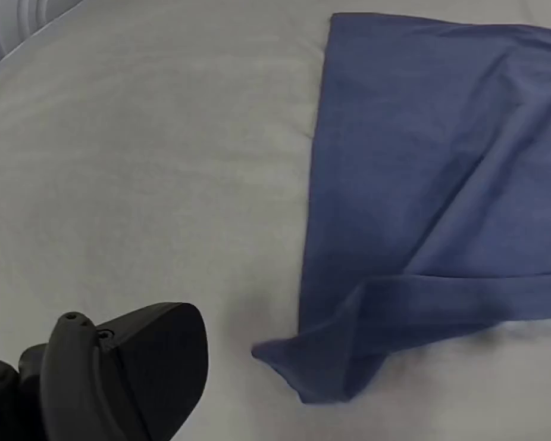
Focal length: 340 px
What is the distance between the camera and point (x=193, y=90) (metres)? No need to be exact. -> ~0.36 m
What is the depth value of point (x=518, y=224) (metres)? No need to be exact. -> ~0.20 m
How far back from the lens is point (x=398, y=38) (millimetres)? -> ~356 mm
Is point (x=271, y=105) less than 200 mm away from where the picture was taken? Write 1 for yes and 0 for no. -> 0
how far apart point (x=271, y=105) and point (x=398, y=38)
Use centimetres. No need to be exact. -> ~19 cm
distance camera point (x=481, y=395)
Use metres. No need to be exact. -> ~0.15 m
